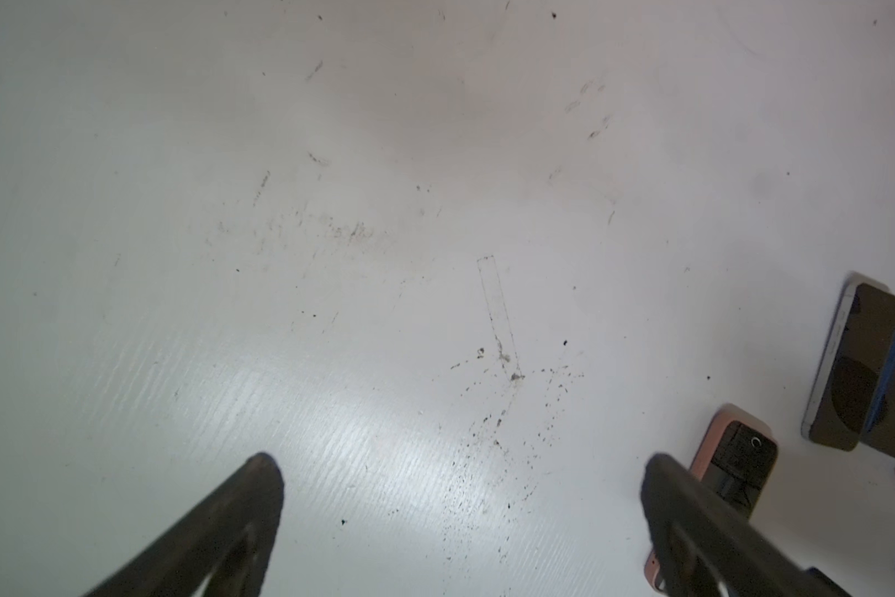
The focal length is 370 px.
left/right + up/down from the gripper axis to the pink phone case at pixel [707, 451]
20.5 centimetres right / 17.9 centimetres down

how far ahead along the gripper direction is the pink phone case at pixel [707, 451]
14.6 centimetres

